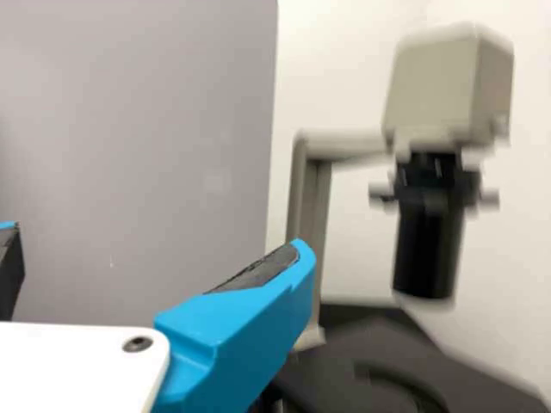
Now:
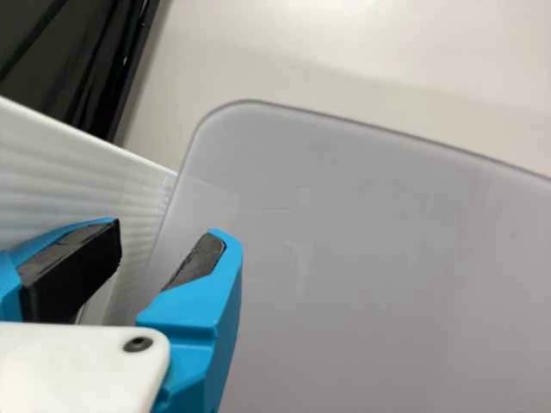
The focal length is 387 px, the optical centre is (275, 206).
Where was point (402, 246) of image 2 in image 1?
[146, 16]
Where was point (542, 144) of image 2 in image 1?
out of view
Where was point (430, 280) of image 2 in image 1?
[170, 35]
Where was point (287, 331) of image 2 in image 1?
[84, 101]
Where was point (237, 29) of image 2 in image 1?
out of view
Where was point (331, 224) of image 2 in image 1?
[93, 13]
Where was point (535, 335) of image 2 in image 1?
[243, 54]
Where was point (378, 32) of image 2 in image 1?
out of view
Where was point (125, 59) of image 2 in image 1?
out of view
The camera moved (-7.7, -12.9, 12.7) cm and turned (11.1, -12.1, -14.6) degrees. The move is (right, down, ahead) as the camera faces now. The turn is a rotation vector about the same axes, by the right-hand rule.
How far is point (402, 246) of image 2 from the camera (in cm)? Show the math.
In image 1: (146, 16)
Lens distortion: small
With the camera's turn undone = (146, 16) rotated by (-11.1, 12.1, 14.6) degrees = (274, 93)
Shift in y = 93 - 246 = -153 px
Pixels from centre = 93 - 206 = -113 px
Depth = (focal length × move down - pixels from centre × move ahead) / shift = (387 × (-12.9) - (-113) × 12.7) / (-153) = (-4992.3 - (-1435.1)) / (-153) = -3557.2 / (-153) = 23.2 cm
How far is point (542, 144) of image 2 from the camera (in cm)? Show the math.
In image 1: out of view, so can't triangulate
Estimated depth ≈ 83.4 cm
